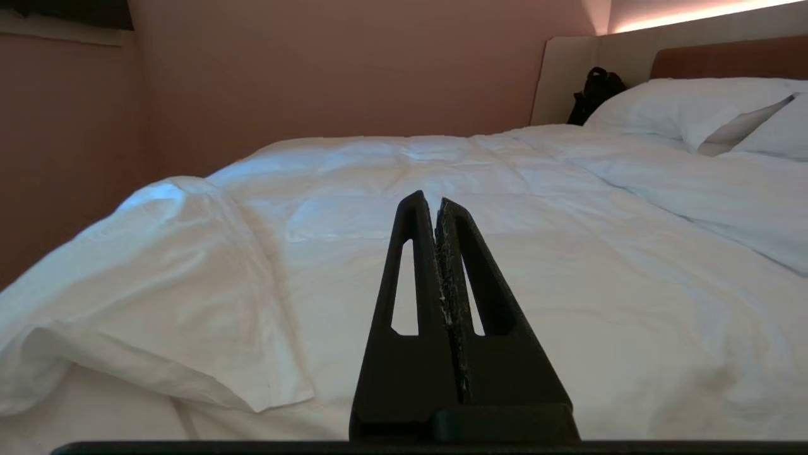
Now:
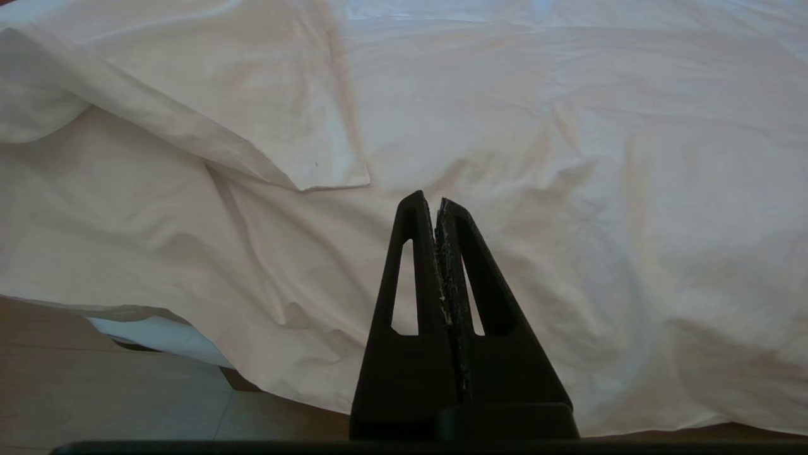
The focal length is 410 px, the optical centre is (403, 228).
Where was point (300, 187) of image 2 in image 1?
[256, 409]
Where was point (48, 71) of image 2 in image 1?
[56, 349]
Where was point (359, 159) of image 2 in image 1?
[303, 375]
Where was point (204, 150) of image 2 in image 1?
[175, 390]
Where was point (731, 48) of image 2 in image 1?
[571, 246]
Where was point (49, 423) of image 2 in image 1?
out of view
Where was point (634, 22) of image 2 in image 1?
[505, 226]
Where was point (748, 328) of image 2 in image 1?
out of view
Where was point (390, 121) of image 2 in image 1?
[327, 337]
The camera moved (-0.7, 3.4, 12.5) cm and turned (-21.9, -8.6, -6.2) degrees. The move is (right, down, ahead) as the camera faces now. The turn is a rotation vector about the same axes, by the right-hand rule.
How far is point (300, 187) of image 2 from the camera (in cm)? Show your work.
Same point in image 1: (256, 409)
Lens distortion: small
Corrected for the turn = (256, 409) rotated by (21.9, 8.6, 6.2) degrees = (323, 227)
Disparity in y = 227 − 187 = 40 px
Pixels from centre = 227 − 228 = -1 px
Depth = (focal length × move down − pixels from centre × move ahead) / disparity = (410 × 3.4 − (-1) × 12.5) / 40 = (1394 − (-12.5)) / 40 = 1406.5 / 40 = 35.2 cm
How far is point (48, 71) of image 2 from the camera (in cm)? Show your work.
Same point in image 1: (56, 349)
Lens distortion: small
Corrected for the turn = (56, 349) rotated by (21.9, 8.6, 6.2) degrees = (154, 154)
Disparity in x = 154 − 48 = 106 px
Pixels from centre = 154 − 403 = -249 px
Depth = (focal length × move right − pixels from centre × move ahead) / disparity = (410 × (-0.7) − (-249) × 12.5) / 106 = (-287 − (-3112.5)) / 106 = 2825.5 / 106 = 26.7 cm
